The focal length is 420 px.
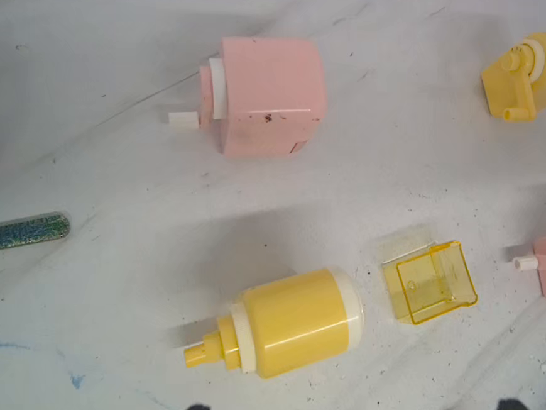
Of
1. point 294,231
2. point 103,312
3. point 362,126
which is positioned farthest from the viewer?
point 362,126

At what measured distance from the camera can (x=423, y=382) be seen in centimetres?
32.4

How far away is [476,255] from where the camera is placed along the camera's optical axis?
1.161 ft

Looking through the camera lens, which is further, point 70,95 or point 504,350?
point 504,350

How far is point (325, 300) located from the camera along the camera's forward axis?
22.9 centimetres

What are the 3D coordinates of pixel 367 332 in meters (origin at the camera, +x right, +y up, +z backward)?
(0.074, -0.090, -0.320)

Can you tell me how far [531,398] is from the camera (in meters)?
0.342

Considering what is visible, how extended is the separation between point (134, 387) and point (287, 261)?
0.121 m

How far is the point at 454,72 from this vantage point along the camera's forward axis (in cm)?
38.5

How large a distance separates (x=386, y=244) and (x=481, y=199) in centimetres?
10.8

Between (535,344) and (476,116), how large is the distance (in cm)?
20.0

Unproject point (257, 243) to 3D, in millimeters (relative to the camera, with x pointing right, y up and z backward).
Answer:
(-8, -25, -315)

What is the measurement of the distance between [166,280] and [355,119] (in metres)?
0.189

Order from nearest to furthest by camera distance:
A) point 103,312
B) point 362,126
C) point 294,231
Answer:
point 103,312, point 294,231, point 362,126

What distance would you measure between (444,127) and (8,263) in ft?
1.126

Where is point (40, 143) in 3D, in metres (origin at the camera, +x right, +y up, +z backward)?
(-0.148, 0.039, -0.296)

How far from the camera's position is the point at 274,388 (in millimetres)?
300

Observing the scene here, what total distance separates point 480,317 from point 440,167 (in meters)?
0.125

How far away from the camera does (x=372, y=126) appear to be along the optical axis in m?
0.354

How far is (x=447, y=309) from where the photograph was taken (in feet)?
1.054

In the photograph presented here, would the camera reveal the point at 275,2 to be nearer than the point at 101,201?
No

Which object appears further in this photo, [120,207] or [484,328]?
[484,328]

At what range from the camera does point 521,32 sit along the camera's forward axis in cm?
41.5
